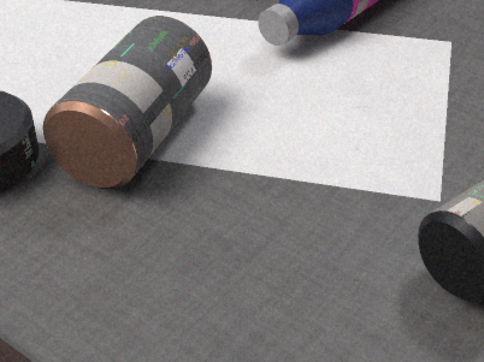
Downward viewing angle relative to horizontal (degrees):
40
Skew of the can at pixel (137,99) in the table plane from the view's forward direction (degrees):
23
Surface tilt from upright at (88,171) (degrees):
0
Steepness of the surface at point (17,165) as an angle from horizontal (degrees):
90
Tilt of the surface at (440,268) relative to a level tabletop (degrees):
90
